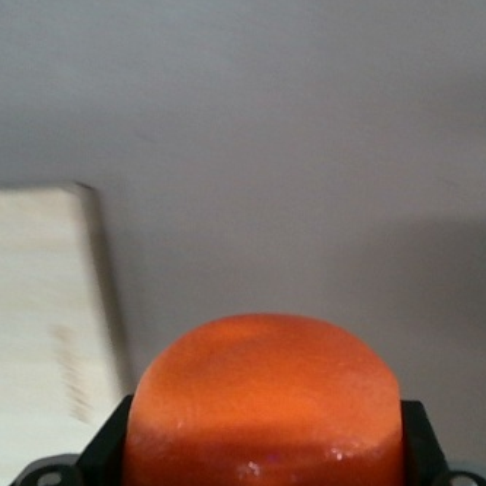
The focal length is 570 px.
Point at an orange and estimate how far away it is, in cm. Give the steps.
Location: (263, 466)
Edge pixels: (126, 442), (400, 442)
Size in pixels = 400 − 126 = 274 px
Real size ≈ 6.4 cm
Distance from the camera = focal length × real size / size in pixels = 570 × 6.4 / 274 = 13.3 cm
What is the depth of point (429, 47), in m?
0.28
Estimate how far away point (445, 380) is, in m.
0.33
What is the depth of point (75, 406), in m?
0.36
